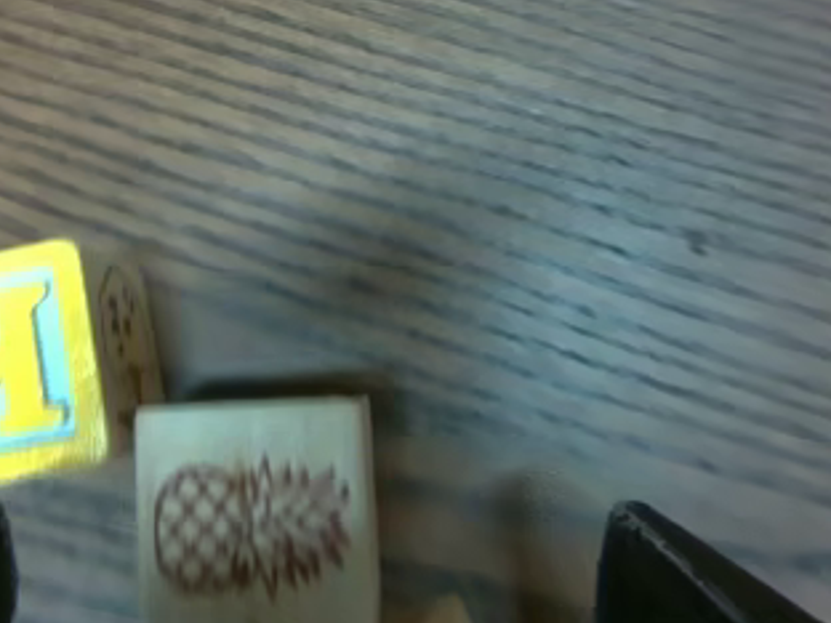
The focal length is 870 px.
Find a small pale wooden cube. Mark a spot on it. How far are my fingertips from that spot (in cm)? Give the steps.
Where the fingertips would meet: at (299, 548), depth ≈ 9.5 cm
Small pale wooden cube: at (259, 539), depth ≈ 10.6 cm
Ahead = object depth − fingertip depth = 10.6 − 9.5 = 1.1 cm
Right of the fingertips ≈ -0.5 cm
Down from the fingertips ≈ 0.3 cm
Straight-line distance = √(ahead² + right² + down²) = √(1.1² + (-0.5)² + 0.3²) = 1.2 cm
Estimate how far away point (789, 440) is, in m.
0.128
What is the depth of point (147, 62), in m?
0.148
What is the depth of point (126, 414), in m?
0.119
